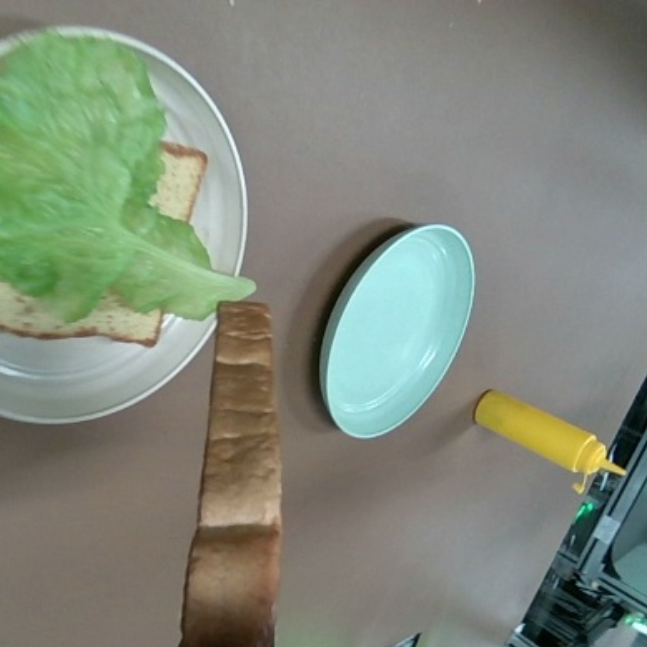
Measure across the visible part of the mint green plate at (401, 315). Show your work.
Real size ≈ 19.7 cm
Edges: (344, 430), (446, 226)
Size in pixels = √((446 − 344)² + (430 − 226)²) = 228 px
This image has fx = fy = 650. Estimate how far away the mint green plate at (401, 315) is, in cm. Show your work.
Distance = focal length × real size / size in pixels = 650 × 19.7 / 228 = 56.2 cm
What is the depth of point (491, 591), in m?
1.24
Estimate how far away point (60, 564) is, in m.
0.45
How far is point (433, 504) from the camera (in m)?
0.85
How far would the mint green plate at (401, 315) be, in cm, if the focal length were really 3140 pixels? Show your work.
Distance = focal length × real size / size in pixels = 3140 × 19.7 / 228 = 271.3 cm
